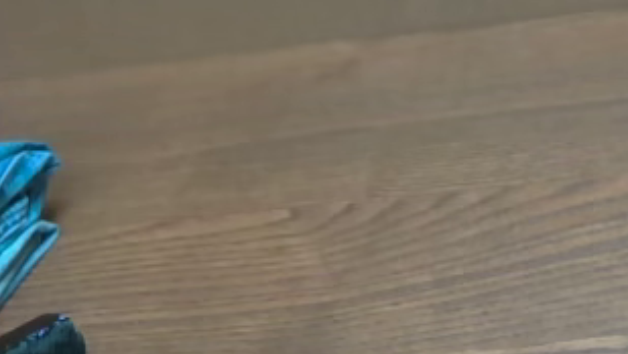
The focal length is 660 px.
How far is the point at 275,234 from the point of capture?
0.399 m

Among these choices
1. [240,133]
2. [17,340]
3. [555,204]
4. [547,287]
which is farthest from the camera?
[240,133]

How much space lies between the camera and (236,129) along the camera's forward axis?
514mm

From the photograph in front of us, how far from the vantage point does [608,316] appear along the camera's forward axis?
0.979 feet

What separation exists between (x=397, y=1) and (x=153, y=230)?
31.1 cm

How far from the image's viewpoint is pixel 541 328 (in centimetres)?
30.2

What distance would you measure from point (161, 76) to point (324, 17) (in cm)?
15.9

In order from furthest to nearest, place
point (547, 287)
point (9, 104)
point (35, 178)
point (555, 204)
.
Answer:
point (9, 104) > point (35, 178) > point (555, 204) > point (547, 287)

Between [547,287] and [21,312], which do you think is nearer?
[547,287]

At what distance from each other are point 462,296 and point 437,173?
10.7 centimetres

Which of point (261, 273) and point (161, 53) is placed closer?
point (261, 273)

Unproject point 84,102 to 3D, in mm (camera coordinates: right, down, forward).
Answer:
(-199, -66, 605)

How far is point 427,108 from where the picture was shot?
19.05 inches

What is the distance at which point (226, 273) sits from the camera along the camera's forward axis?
37.9 cm

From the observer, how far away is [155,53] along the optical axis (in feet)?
2.135

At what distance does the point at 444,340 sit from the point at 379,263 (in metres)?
0.065

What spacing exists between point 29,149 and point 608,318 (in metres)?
0.345

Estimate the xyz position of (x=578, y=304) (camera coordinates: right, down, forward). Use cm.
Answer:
(12.6, 6.1, 30.8)

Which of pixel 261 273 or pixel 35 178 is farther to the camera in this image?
pixel 35 178

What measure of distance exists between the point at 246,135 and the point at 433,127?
14.0 centimetres

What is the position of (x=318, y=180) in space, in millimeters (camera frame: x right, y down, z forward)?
(4, 1, 436)

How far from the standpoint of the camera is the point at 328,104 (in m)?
0.519

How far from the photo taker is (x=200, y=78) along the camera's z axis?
0.604 metres
